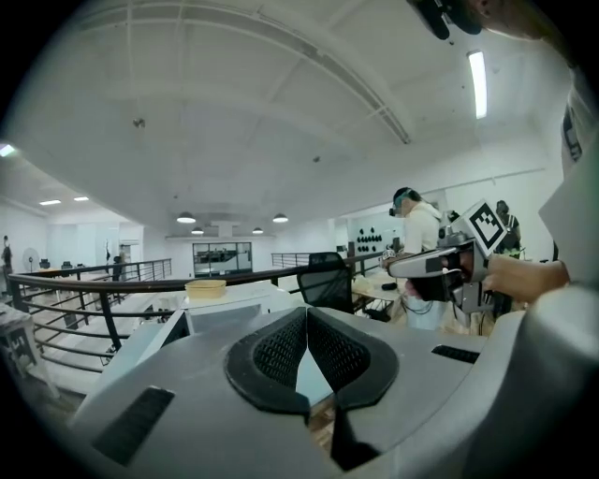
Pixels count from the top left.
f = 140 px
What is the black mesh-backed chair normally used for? Sitting on
What's the camera's distance to the surface at <247, 149>? About 9.1 feet from the camera.
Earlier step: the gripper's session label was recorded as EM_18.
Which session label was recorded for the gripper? EM_18
What is the depth value of the point at pixel <221, 309>? I'd say 1.5 feet.
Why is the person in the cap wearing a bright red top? The top is white, not red.
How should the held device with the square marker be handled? Hold it firmly by its grip and keep the marker uncovered.
